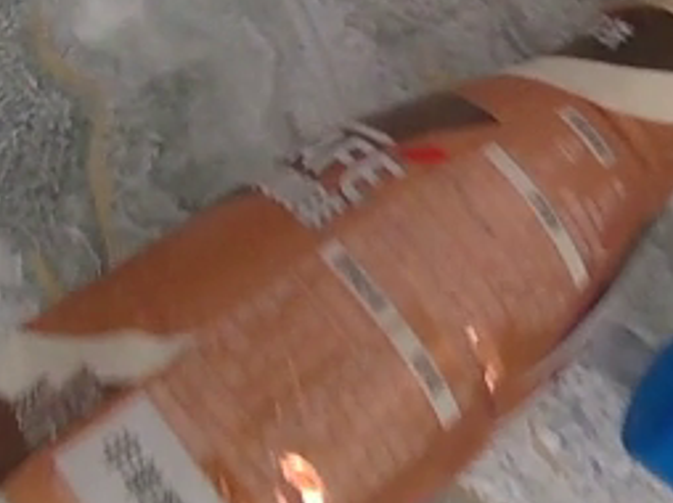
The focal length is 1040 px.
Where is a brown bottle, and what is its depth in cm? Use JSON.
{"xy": [234, 409], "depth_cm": 13.5}
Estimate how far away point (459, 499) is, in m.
0.201
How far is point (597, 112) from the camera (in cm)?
17.4
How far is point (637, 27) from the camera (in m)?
0.188
